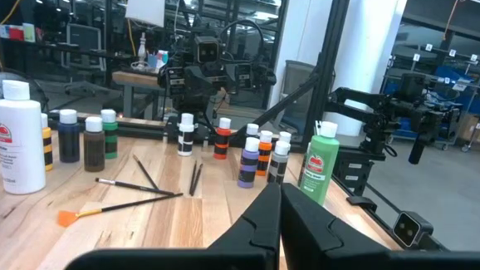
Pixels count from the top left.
[request] Align with the green bottle seen at (320, 160): left or right?
[reply] right
[request] How far am I from the thin brush seen at (67, 217), measured at the fingertips? Use cm. Roughly is fine.
[reply] 39
[request] How far forward along the gripper's pointing direction does the green bottle seen at (320, 160) sit relative to the gripper's fingertips? Use cm. Roughly is fine.
[reply] 34
